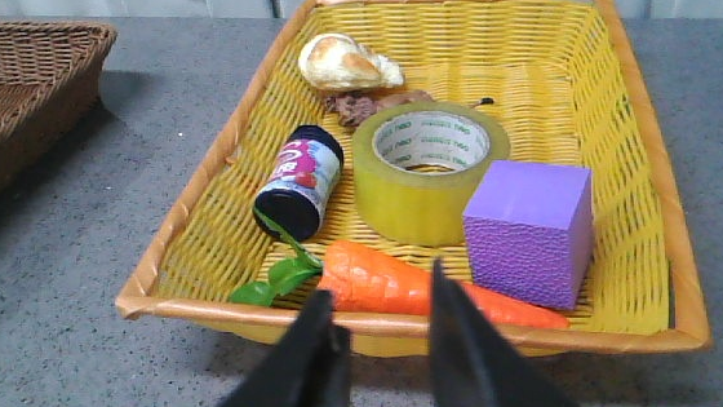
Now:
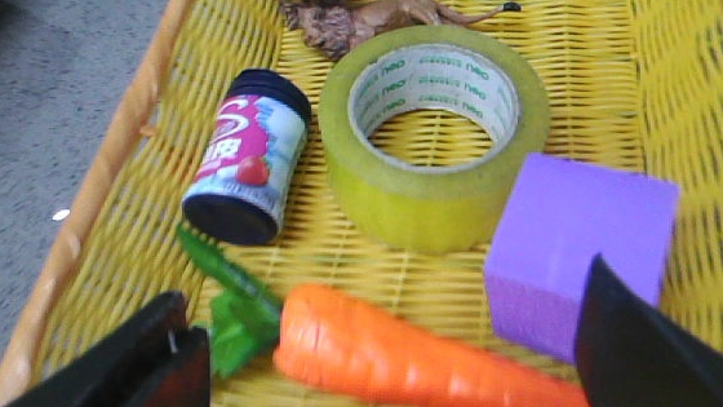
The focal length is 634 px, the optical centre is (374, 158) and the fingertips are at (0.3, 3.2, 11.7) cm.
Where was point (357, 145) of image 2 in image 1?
[378, 161]
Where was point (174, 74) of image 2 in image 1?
[249, 132]
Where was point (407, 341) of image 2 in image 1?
[411, 271]
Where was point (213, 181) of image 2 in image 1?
[278, 182]
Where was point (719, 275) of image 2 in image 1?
[626, 237]
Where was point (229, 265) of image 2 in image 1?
[286, 236]
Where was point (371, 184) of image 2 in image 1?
[387, 180]
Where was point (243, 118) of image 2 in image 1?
[298, 151]
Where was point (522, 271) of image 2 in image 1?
[487, 214]
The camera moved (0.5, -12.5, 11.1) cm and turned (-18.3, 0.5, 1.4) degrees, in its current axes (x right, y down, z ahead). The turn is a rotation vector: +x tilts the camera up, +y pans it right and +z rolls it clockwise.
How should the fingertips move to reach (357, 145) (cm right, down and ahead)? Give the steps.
In image 1: (378, 161)
Lens distortion: small
Corrected for the turn = (378, 161) rotated by (18.3, -0.5, -1.4) degrees = (370, -48)
Parallax in y = -48 - 145 = -193 px
Pixels from centre = -48 - 158 = -206 px
Depth = (focal length * move down - pixels from centre * move ahead) / parallax = (634 * (-12.5) - (-206) * 11.1) / (-193) = (-7925 - (-2286.6)) / (-193) = -5638.4 / (-193) = 29.2 cm
Right of the camera = (x - centre x) * depth / focal length = (357 - 374) * 29.2 / 634 = -0.8 cm
Down from the camera = (y - centre y) * depth / focal length = (145 - 158) * 29.2 / 634 = -0.6 cm
From the fingertips = (right, down, depth) - fingertips = (-0.8, -0.6, 29.2) - (0.3, 3.2, 11.7) = (-1.1, -3.8, 17.5) cm
Between the fingers? no
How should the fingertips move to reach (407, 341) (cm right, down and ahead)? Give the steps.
In image 1: (411, 271)
Lens distortion: small
Corrected for the turn = (411, 271) rotated by (18.3, -0.5, -1.4) degrees = (405, 66)
Parallax in y = 66 - 341 = -275 px
Pixels from centre = 66 - 158 = -92 px
Depth = (focal length * move down - pixels from centre * move ahead) / parallax = (634 * (-12.5) - (-92) * 11.1) / (-275) = (-7925 - (-1021.2)) / (-275) = -6903.8 / (-275) = 25.1 cm
Right of the camera = (x - centre x) * depth / focal length = (407 - 374) * 25.1 / 634 = 1.3 cm
Down from the camera = (y - centre y) * depth / focal length = (341 - 158) * 25.1 / 634 = 7.2 cm
From the fingertips = (right, down, depth) - fingertips = (1.3, 7.2, 25.1) - (0.3, 3.2, 11.7) = (1.0, 4.0, 13.4) cm
Between the fingers? no
